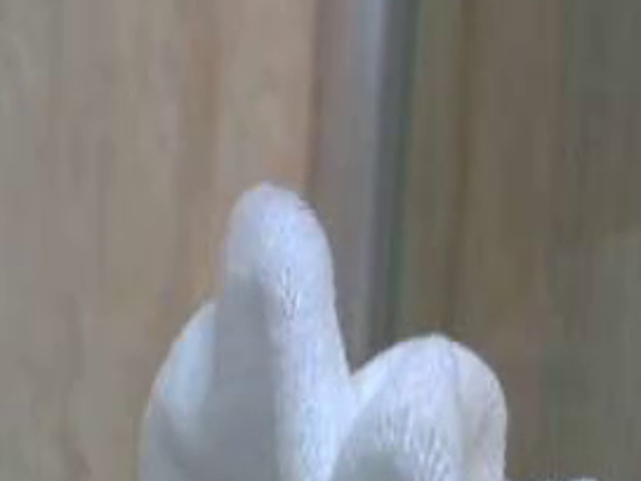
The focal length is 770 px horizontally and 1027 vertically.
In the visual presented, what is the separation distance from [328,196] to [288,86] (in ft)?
0.16

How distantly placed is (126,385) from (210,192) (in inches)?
3.07

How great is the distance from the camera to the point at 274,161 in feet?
1.29

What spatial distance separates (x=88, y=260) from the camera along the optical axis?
0.31 meters

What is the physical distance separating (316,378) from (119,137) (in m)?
0.17

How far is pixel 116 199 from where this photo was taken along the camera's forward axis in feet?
1.06

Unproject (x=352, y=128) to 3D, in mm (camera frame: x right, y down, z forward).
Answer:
(17, -44, 404)

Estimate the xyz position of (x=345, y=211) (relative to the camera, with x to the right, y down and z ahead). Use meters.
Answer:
(0.014, -0.011, 0.404)

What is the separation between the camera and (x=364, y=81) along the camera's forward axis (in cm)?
40.4

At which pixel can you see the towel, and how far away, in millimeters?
(352,446), 182 millimeters

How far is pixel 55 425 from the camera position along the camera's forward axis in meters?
0.31

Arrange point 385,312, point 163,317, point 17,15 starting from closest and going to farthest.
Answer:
1. point 17,15
2. point 163,317
3. point 385,312

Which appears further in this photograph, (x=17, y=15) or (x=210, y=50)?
(x=210, y=50)

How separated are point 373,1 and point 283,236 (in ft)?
0.75

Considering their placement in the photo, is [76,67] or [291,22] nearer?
[76,67]

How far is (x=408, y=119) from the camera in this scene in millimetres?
388

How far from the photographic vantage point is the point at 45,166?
0.30m

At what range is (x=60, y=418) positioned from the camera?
0.31m
